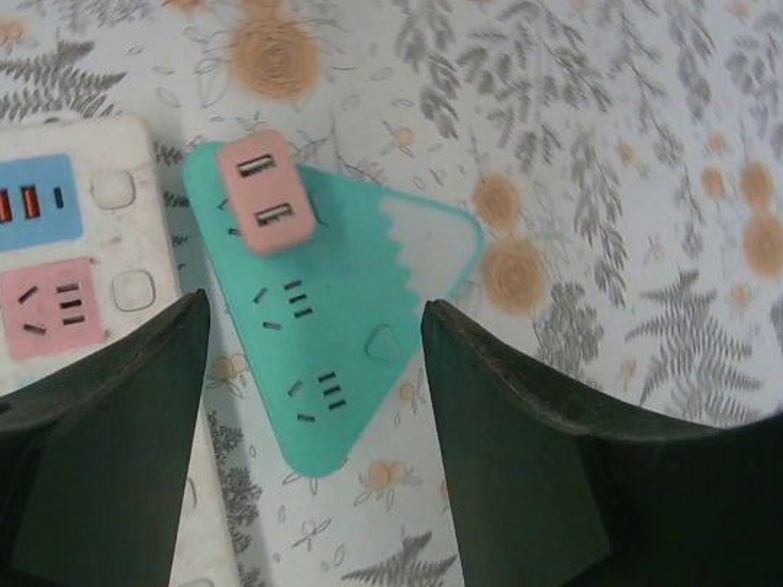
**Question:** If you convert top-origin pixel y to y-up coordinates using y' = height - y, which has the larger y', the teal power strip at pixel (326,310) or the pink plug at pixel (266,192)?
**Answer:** the pink plug

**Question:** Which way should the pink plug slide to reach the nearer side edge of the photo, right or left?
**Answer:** left

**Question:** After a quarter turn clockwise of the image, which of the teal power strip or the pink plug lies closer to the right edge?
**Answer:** the pink plug

